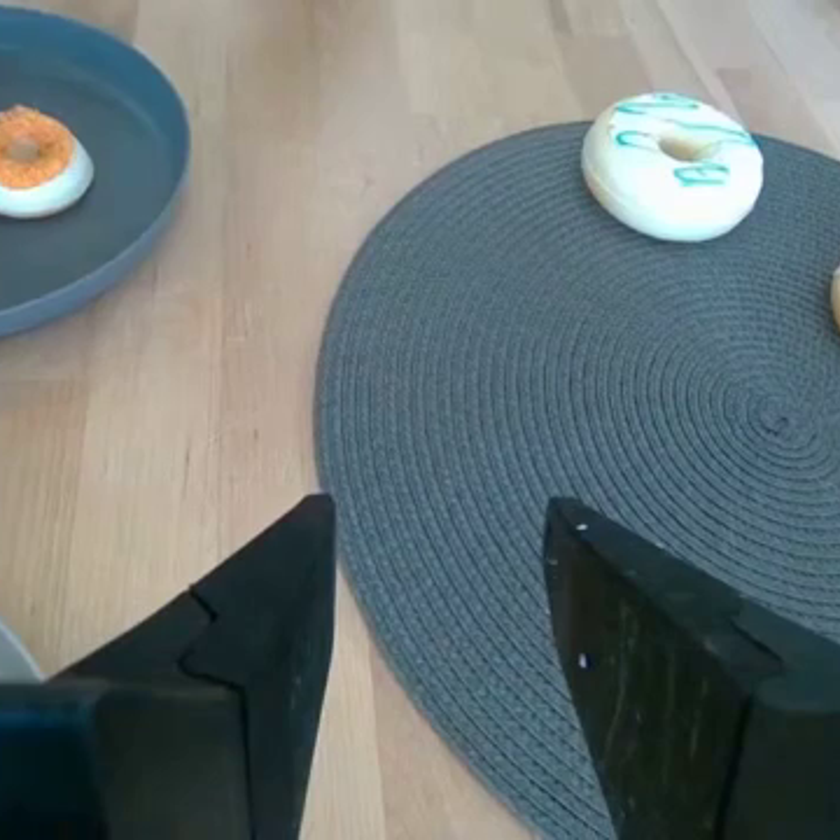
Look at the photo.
Euclidean distance the mat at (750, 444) to the white donut at (673, 164):
13 centimetres
estimated depth of the mat:
30 centimetres
width of the white donut in scene:
8 centimetres
